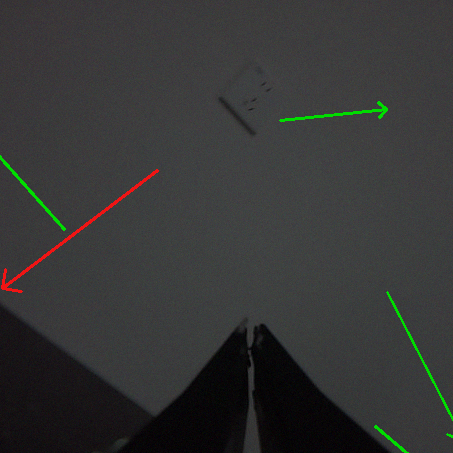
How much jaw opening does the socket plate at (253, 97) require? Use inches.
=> 3.7 inches.
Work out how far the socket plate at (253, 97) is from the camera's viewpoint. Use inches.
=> 30.6 inches.
